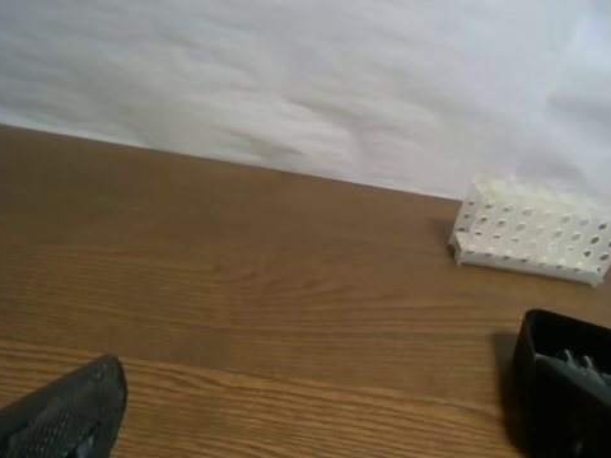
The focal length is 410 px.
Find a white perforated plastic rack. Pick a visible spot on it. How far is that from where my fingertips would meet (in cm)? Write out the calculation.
Where the fingertips would meet: pixel (324, 382), depth ≈ 9.6 cm
White perforated plastic rack: pixel (533, 229), depth ≈ 46.3 cm
Ahead = object depth - fingertip depth = 46.3 - 9.6 = 36.7 cm
Right of the fingertips ≈ 23.7 cm
Down from the fingertips ≈ -3.6 cm
Total distance = √(ahead² + right² + down²) = √(36.7² + 23.7² + (-3.6)²) = 43.8 cm
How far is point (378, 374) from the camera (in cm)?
32.4
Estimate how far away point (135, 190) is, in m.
0.510
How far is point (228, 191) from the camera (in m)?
0.547
